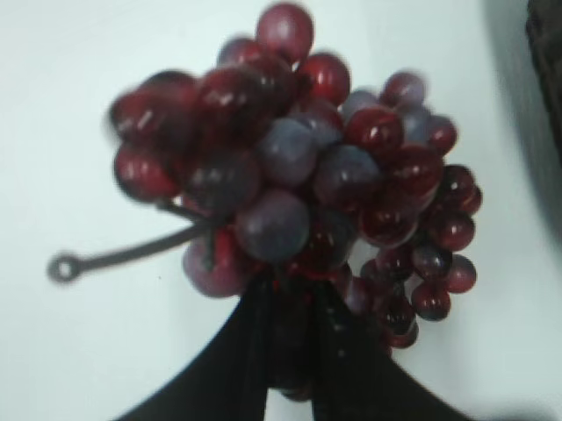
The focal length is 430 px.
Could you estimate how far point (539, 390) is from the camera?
0.24 metres

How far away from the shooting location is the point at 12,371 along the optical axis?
0.25 m

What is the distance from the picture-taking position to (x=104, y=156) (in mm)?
243

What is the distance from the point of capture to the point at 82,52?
240 mm

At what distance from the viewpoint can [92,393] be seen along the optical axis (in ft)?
0.81

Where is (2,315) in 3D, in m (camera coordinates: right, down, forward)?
(-0.160, 0.066, 0.247)

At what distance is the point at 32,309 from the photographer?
24.7 cm

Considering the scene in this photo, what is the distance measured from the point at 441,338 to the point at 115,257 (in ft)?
0.62

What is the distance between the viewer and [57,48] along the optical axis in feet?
0.79

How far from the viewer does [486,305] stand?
0.24m

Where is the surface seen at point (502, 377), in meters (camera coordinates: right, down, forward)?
(0.123, 0.100, 0.243)

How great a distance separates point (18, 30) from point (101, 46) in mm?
47

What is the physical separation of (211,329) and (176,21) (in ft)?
0.57

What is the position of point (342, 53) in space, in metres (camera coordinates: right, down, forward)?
(0.033, -0.080, 0.238)

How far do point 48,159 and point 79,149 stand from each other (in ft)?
0.06

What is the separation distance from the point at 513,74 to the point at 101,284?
0.840 feet

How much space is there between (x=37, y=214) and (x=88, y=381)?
10.0 cm

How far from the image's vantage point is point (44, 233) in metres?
0.24
